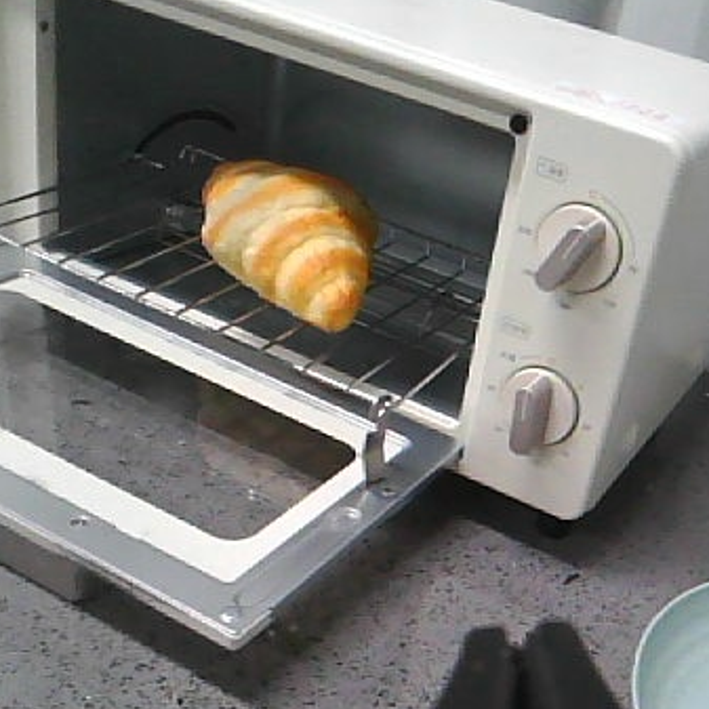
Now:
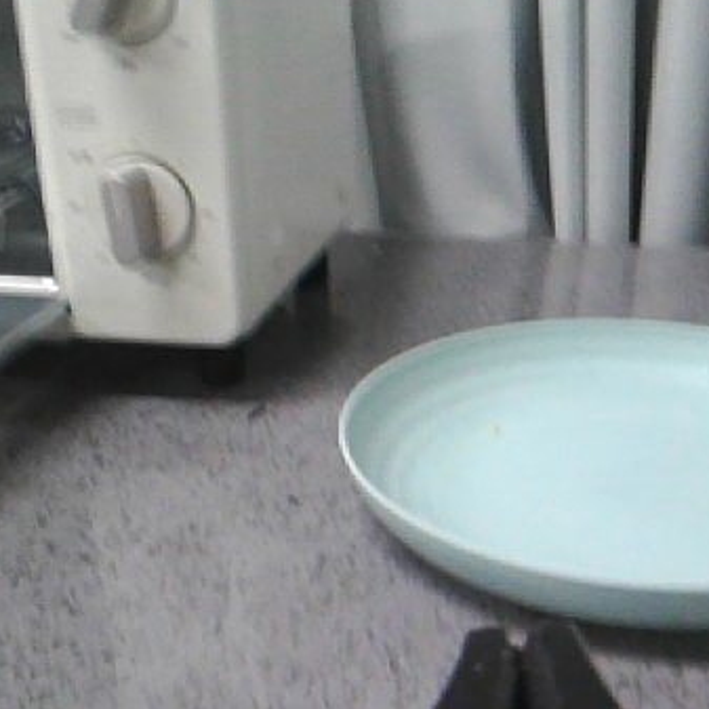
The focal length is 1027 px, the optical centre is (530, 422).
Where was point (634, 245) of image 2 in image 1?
out of view
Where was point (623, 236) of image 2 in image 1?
out of view
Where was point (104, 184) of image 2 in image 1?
[520, 391]
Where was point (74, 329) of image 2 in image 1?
[460, 469]
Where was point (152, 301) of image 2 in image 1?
[522, 471]
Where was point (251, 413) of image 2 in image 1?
[567, 578]
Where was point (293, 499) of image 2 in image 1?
hidden
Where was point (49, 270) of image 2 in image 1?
[456, 413]
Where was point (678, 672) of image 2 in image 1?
out of view
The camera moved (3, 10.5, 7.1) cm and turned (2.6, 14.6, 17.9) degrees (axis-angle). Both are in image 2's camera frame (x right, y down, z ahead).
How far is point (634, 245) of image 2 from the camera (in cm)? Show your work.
Same point in image 1: out of view, so can't triangulate
Estimated depth ≈ 65.3 cm
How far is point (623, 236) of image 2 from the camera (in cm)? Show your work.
Same point in image 1: out of view, so can't triangulate
Estimated depth ≈ 65.3 cm
